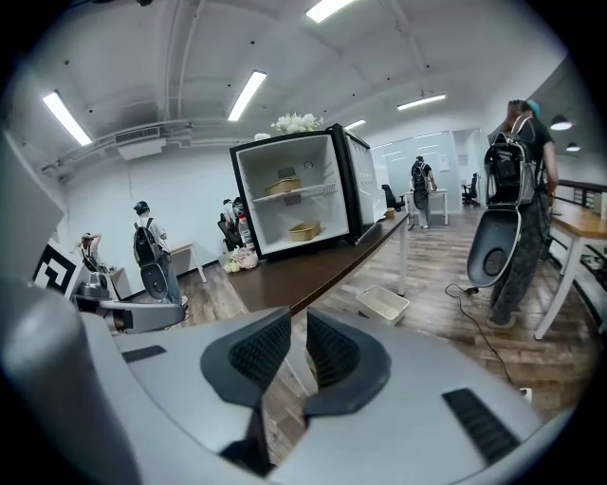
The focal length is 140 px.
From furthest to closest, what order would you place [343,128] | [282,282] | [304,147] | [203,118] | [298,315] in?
[203,118]
[304,147]
[343,128]
[282,282]
[298,315]

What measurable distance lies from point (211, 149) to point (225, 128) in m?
0.657

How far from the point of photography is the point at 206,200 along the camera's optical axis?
2.920m

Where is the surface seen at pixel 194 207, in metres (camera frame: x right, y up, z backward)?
(-2.416, 0.690, -2.780)

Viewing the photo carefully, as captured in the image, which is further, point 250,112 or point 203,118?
point 250,112

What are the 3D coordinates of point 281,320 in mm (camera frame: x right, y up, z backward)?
(-14, -57, -91)

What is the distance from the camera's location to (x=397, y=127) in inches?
125.60

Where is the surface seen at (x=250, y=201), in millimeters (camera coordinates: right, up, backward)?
(-200, 146, -539)

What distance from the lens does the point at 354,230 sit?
576mm

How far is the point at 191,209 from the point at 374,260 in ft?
12.251

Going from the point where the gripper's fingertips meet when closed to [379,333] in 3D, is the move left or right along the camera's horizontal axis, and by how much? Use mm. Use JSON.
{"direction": "right", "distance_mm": 50}

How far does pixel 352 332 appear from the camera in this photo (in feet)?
0.228

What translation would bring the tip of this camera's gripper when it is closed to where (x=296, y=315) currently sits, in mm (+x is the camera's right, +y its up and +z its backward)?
(-5, -128, -203)

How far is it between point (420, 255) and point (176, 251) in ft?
12.460

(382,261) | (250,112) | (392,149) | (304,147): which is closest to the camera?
(304,147)

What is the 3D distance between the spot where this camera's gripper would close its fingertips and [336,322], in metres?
0.038

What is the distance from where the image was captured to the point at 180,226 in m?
2.620

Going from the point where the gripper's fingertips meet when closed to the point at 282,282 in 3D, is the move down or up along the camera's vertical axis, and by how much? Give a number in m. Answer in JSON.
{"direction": "down", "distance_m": 0.081}

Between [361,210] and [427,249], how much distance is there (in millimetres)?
2079

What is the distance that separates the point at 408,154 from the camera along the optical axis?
129.11 inches

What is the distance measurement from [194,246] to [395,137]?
6.241m

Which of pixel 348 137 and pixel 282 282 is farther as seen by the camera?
pixel 348 137

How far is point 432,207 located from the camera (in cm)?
249.2

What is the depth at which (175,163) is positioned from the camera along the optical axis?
243.4 centimetres

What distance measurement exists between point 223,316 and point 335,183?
5.526ft

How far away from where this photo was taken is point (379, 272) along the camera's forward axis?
1574mm

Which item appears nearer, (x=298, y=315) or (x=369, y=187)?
(x=298, y=315)
